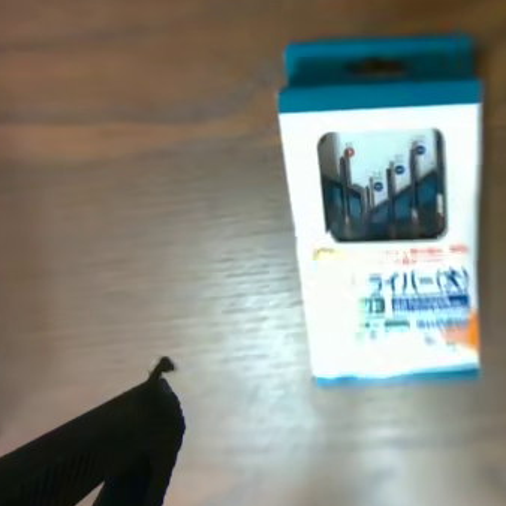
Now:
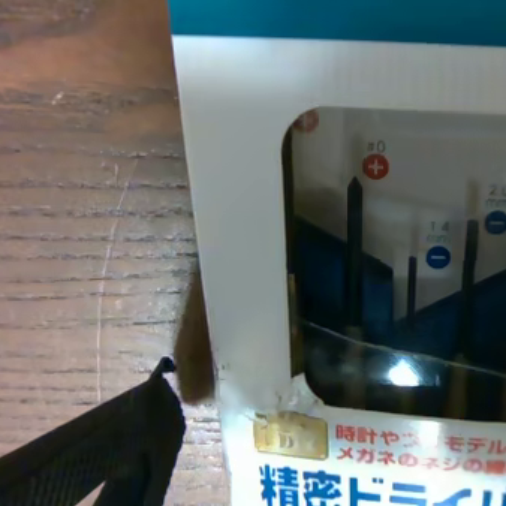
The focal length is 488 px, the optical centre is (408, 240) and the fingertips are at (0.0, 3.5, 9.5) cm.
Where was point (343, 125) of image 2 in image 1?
[337, 137]
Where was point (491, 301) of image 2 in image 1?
[400, 200]
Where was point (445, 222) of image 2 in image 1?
[379, 171]
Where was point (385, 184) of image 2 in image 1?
[354, 158]
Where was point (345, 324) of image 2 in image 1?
[344, 214]
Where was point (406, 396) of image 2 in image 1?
[369, 236]
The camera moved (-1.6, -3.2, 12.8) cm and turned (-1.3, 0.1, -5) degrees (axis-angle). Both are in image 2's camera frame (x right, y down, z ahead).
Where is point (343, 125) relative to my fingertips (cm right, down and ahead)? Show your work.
Match in image 1: (337, 137)
Lens distortion: small
Corrected for the turn = (337, 137) rotated by (1.3, -0.1, 5) degrees = (346, 119)
Disparity in y = 119 - 125 = -6 px, too small to triangulate
Depth ≈ 7.8 cm
Right of the camera = (x - centre x) · depth / focal length = (343 - 408) · 7.8 / 488 = -1.0 cm
Down from the camera = (y - centre y) · depth / focal length = (125 - 240) · 7.8 / 488 = -1.8 cm
From the fingertips = (right, down, depth) - fingertips = (-1.0, -1.8, 7.8) - (0.0, 3.5, 9.5) = (-1.0, -5.3, -1.7) cm
Between the fingers? no
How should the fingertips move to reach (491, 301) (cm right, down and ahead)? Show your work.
Match in image 1: (400, 200)
Lens distortion: small
Corrected for the turn = (400, 200) rotated by (1.3, -0.1, 5) degrees = (403, 188)
Disparity in y = 188 - 301 = -113 px
Pixels from centre = 188 - 240 = -52 px
Depth = (focal length · move down - pixels from centre · move ahead) / disparity = (488 · (-3.2) - (-52) · 12.8) / (-113) = (-1561.6 - (-665.6)) / (-113) = -896 / (-113) = 7.9 cm
Right of the camera = (x - centre x) · depth / focal length = (491 - 408) · 7.9 / 488 = 1.3 cm
Down from the camera = (y - centre y) · depth / focal length = (301 - 240) · 7.9 / 488 = 1.0 cm
From the fingertips = (right, down, depth) - fingertips = (1.3, 1.0, 7.9) - (0.0, 3.5, 9.5) = (1.3, -2.5, -1.6) cm
Between the fingers? no
